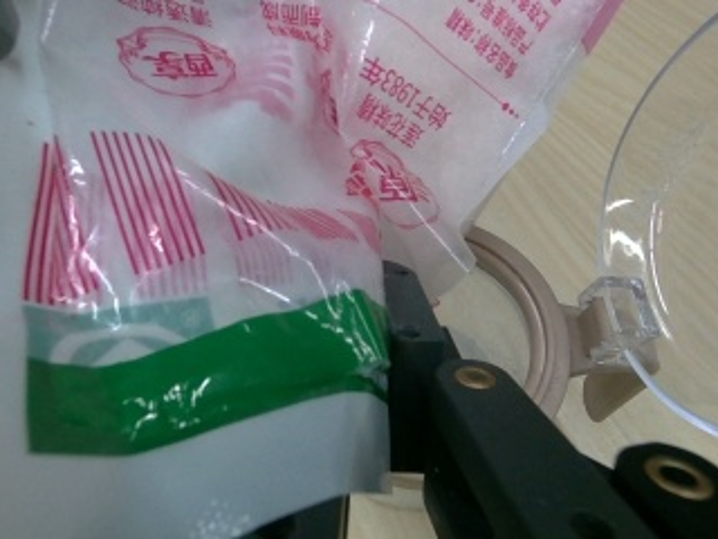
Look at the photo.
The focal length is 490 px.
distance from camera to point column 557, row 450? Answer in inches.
That's 2.3in.
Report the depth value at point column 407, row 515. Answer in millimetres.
Depth: 198mm.
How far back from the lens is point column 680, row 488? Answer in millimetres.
58mm, roughly.
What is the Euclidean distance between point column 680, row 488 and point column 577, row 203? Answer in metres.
Approximately 0.236m.
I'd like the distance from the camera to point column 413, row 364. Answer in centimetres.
Point column 413, row 364 sits about 7.7cm away.
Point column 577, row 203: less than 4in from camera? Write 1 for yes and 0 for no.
0
